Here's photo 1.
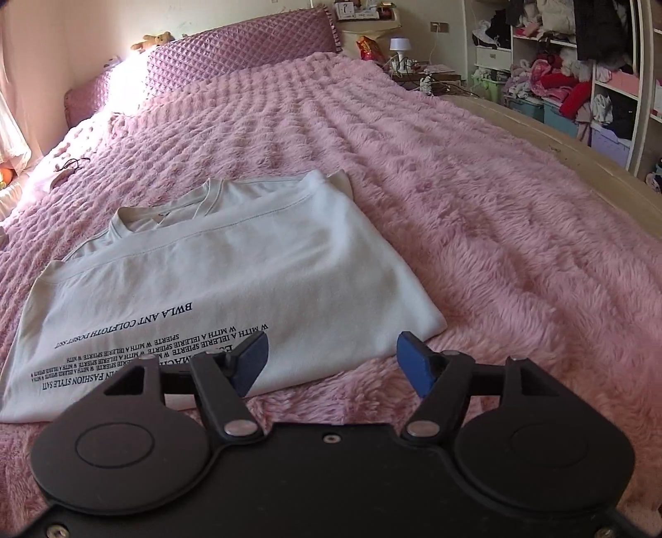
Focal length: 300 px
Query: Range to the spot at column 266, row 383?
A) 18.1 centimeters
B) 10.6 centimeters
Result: A
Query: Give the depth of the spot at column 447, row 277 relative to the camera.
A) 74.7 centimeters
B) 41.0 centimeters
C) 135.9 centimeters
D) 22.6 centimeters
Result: D
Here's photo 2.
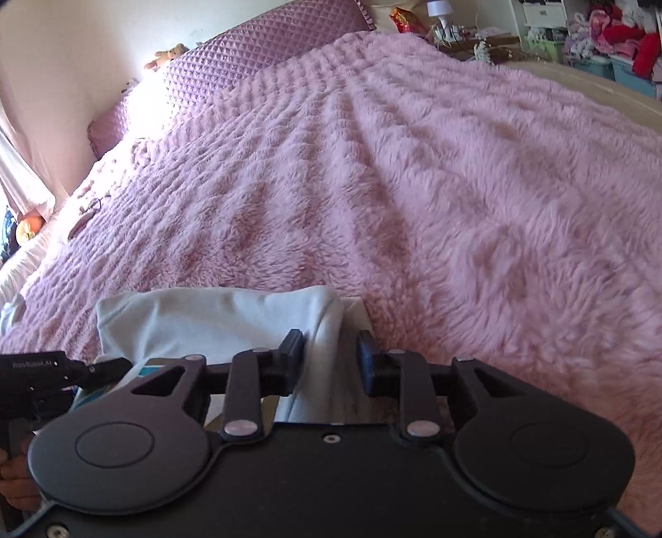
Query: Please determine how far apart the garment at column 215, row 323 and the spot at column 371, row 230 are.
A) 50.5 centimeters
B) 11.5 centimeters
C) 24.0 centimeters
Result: B
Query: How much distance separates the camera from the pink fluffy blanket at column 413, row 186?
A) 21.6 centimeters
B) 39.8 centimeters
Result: A
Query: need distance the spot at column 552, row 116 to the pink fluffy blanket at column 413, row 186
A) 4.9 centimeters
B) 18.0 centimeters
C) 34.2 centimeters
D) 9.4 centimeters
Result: B
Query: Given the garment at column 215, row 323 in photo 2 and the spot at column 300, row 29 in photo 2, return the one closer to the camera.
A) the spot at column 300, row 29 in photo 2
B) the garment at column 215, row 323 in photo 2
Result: B
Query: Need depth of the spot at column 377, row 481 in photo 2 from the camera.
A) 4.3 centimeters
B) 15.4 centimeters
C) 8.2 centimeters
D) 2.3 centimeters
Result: A
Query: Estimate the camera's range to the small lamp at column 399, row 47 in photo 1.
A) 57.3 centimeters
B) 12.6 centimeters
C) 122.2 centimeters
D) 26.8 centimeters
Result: C
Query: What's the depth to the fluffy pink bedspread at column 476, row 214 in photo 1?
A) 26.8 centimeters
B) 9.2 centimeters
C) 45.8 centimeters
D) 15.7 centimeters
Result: A
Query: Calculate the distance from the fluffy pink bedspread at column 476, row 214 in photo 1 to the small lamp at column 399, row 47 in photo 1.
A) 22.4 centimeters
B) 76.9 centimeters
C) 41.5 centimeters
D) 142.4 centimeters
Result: D
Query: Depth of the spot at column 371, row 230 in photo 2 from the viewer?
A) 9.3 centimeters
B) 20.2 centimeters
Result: B
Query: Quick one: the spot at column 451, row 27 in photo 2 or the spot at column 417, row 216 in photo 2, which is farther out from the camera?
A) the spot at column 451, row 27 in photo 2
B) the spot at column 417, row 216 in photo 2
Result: A
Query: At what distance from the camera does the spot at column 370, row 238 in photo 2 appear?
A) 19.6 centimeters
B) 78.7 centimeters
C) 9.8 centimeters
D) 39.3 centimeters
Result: A
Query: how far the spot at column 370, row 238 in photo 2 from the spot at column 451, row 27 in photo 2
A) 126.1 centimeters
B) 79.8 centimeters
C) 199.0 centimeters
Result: A
